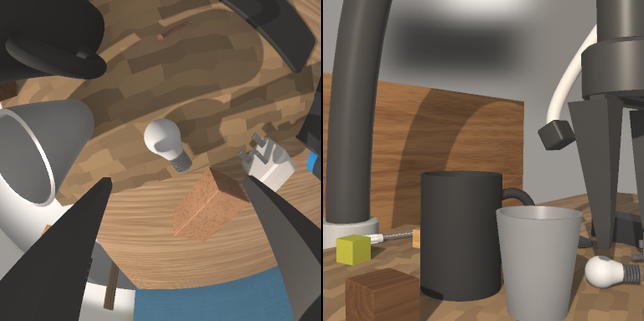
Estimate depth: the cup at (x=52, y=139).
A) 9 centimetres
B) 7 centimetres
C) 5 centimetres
B

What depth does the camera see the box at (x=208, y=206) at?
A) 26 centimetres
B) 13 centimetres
B

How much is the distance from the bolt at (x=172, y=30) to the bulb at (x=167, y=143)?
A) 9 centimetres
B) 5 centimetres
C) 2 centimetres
A

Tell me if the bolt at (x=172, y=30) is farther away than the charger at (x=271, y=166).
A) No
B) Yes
A

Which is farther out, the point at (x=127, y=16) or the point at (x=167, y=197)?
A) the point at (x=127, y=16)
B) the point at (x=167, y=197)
B

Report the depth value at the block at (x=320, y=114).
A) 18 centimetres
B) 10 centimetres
B

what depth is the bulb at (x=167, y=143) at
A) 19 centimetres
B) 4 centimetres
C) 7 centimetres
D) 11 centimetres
D

